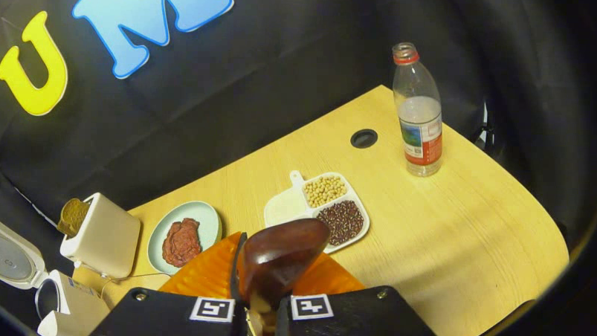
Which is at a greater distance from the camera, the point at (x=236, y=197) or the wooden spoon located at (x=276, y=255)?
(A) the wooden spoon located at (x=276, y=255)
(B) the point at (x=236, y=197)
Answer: B
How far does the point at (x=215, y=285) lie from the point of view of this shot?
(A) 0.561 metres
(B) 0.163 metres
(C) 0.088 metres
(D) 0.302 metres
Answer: C
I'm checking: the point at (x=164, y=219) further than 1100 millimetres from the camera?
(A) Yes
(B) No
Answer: B
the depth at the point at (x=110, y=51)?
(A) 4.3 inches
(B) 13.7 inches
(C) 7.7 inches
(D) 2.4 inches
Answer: B
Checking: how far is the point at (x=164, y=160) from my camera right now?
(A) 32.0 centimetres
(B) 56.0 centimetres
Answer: B
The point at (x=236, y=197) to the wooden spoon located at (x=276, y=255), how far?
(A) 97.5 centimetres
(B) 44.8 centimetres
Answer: B
